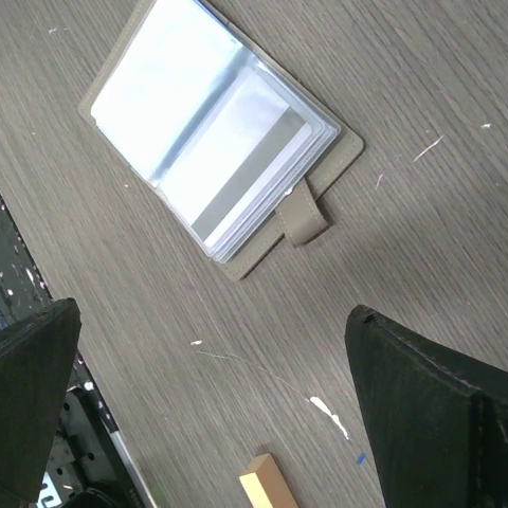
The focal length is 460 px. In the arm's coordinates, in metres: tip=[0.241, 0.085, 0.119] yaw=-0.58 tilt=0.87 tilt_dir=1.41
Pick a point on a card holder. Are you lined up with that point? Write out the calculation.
Card holder: at (297, 221)
Going straight down, the gripper lands at: (302, 273)
Offset right in the picture ≈ 0.001 m
Offset up in the picture ≈ 0.029 m
Picture right, in the arm's axes = (cos(yaw), sin(yaw)) = (cos(-0.58), sin(-0.58)) = (0.836, -0.548)
Picture up, in the arm's axes = (-sin(yaw), cos(yaw)) = (0.548, 0.836)
Move = offset right * picture right + offset up * picture up = 0.001 * (0.836, -0.548) + 0.029 * (0.548, 0.836) = (0.017, 0.024) m
New position = tip + move = (0.241, 0.085) + (0.017, 0.024) = (0.258, 0.109) m
Length of the move = sqrt(0.017^2 + 0.024^2) = 0.029 m
Lined up (within 0.02 m)? 0.029 >= 0.02, so no
